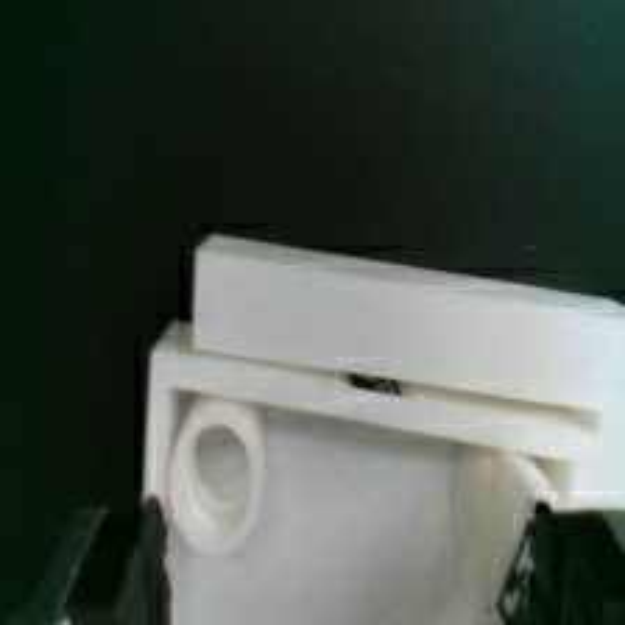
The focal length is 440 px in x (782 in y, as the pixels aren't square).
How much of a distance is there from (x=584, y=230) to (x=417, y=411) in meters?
0.090

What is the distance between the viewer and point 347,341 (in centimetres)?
15.8

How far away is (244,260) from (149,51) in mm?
64

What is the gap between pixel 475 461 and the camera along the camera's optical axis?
17.6cm

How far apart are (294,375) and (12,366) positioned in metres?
0.118

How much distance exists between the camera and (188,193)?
0.580 ft

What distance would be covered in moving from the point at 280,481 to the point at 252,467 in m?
0.030

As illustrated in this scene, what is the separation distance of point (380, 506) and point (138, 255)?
0.118 metres

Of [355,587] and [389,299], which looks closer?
[389,299]

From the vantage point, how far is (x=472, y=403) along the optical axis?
0.164 m

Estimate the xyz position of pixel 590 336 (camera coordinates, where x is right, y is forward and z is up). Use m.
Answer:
(0.101, 0.163, -0.006)

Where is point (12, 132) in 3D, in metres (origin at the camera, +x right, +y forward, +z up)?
(-0.118, 0.171, 0.038)

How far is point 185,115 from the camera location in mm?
174

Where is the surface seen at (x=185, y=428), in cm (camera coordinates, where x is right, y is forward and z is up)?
(-4.7, 15.7, -2.4)

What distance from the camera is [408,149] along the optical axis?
180mm

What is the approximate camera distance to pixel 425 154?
180mm

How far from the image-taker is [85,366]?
0.182 metres

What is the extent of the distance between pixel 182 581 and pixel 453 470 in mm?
119

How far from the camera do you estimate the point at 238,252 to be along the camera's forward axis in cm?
15.8

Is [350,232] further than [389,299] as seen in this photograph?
Yes
